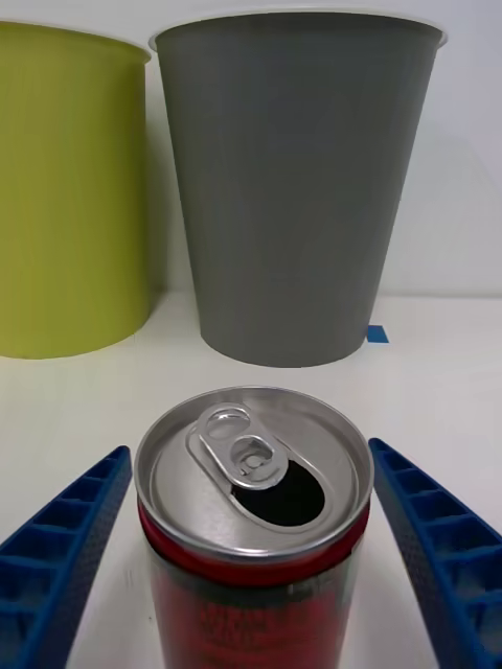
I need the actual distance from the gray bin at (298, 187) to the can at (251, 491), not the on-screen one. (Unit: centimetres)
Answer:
21.7 cm.
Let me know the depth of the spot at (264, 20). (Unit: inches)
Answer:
8.3 in.
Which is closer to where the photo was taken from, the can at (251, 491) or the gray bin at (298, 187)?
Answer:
The can.
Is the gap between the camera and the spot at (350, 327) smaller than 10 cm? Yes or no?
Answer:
No.
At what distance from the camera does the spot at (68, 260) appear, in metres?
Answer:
0.311 m.
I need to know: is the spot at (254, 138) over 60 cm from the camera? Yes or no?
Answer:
No.
